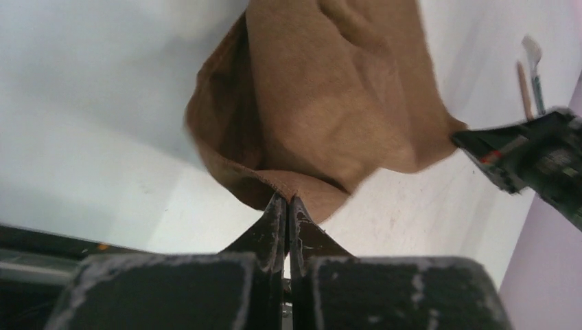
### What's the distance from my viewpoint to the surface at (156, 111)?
approximately 0.22 m

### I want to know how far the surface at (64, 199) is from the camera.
approximately 0.20 m

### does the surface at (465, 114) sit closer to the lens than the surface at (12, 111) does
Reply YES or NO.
NO

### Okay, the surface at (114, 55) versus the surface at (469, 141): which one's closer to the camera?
the surface at (114, 55)

